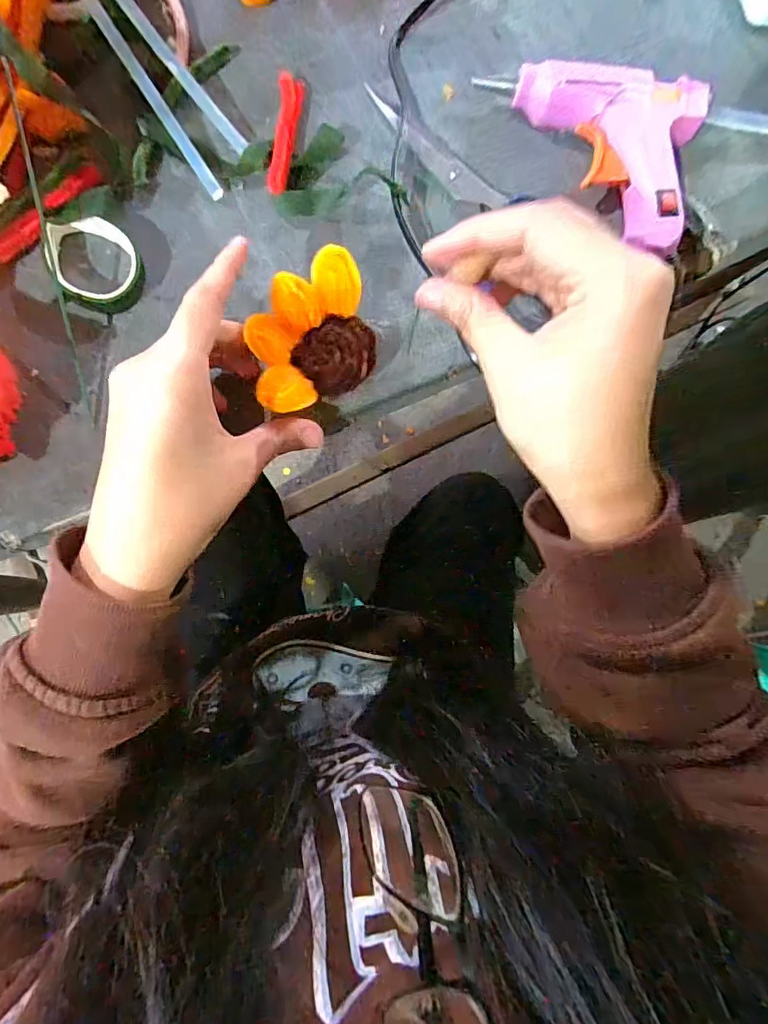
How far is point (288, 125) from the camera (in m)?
0.275
